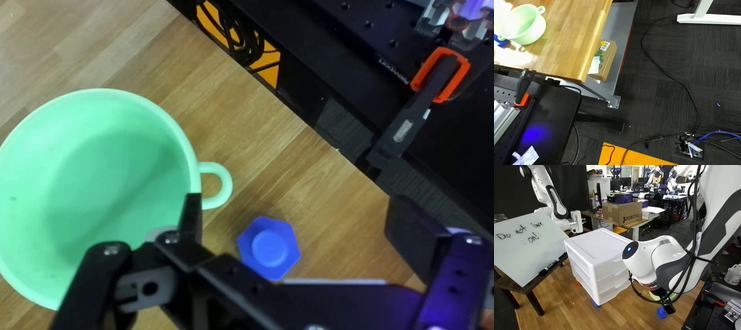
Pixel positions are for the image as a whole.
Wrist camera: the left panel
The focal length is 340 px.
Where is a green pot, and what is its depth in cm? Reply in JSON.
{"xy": [98, 181], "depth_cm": 29.5}
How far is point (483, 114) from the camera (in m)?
0.270
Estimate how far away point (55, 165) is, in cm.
29.7
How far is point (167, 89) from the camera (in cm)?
30.8
